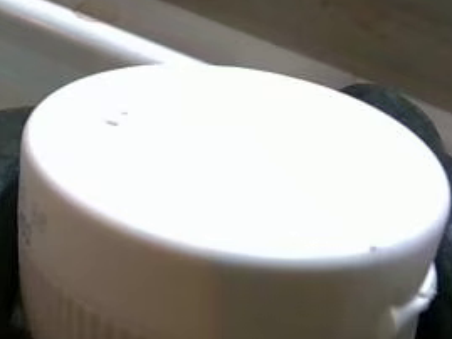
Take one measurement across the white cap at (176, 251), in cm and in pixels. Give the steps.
Actual size ~ 3.6 cm
Edges: (21, 234), (434, 280)
Size in the image = sqrt((434 - 21)**2 + (280 - 234)**2) = 416 px
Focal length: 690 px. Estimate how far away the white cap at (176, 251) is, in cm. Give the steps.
Distance from the camera = focal length * actual size / size in the image = 690 * 3.6 / 416 = 6.0 cm
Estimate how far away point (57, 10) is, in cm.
14.8
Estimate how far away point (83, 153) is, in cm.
6.1
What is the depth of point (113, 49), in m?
0.15
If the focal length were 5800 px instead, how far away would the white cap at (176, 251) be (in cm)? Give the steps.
Distance from the camera = focal length * actual size / size in the image = 5800 * 3.6 / 416 = 50.2 cm
